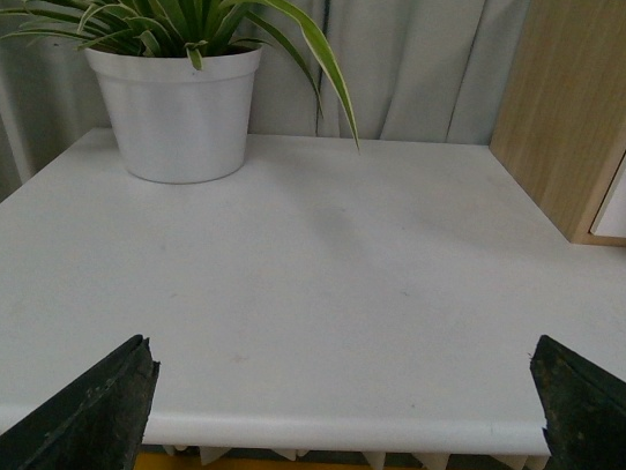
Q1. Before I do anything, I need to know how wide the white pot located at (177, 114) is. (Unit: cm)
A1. 14.4 cm.

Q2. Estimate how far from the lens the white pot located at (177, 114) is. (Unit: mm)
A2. 447 mm.

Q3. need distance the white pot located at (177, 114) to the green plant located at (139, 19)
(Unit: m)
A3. 0.094 m.

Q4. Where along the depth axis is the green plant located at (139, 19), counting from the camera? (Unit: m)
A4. 0.370 m.

